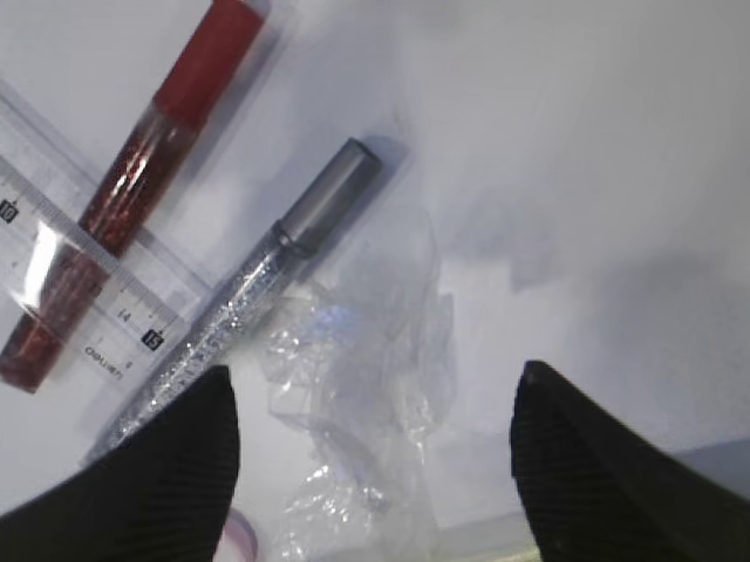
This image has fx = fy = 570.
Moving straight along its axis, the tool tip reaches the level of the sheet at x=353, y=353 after five centimetres.
